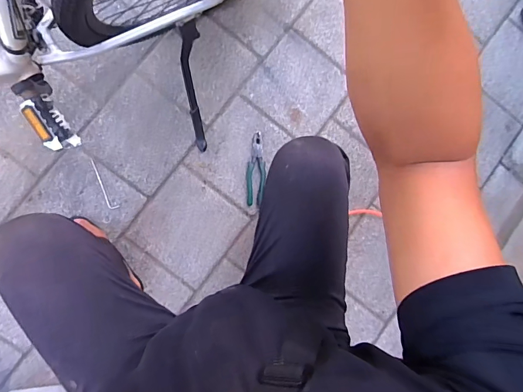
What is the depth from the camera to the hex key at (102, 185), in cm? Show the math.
Edge pixels: (90, 159), (118, 208)
Physical size across the view ≈ 15.2 cm
Size in the image = √((118 - 90)² + (208 - 159)²) = 56 px
Focal length ≈ 370 px
Distance = focal length · physical size / size in the image = 370 · 15.2 / 56 = 100.4 cm
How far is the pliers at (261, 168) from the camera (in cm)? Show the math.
Edge pixels: (258, 130), (257, 206)
Physical size across the view ≈ 21.4 cm
Size in the image = √((258 - 257)² + (206 - 130)²) = 76 px
Distance = focal length · physical size / size in the image = 370 · 21.4 / 76 = 104.2 cm
